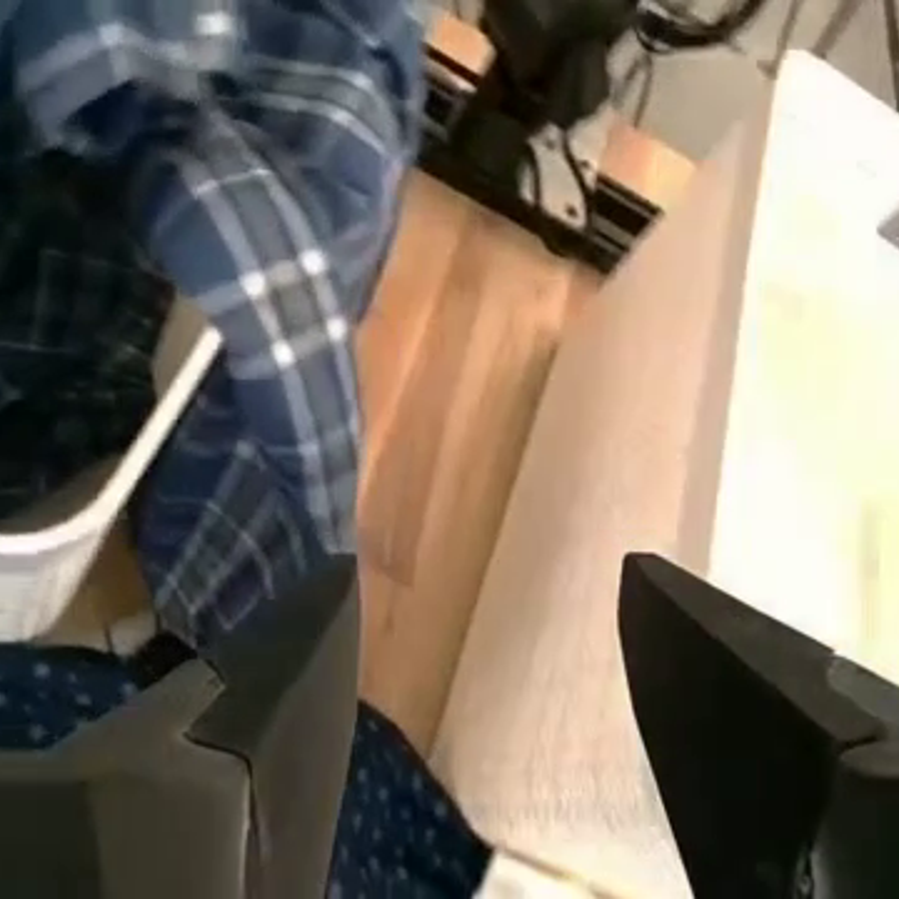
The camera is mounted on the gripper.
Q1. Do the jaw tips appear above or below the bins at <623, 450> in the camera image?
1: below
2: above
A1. 1

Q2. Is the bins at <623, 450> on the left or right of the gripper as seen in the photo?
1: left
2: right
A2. 2

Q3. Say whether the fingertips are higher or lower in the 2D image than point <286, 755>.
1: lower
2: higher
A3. 2

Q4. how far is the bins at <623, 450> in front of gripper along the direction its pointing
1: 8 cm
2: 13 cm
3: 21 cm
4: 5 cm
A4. 3

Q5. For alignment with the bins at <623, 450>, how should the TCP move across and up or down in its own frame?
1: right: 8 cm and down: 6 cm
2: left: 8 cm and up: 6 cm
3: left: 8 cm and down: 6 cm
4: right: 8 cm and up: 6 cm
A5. 1

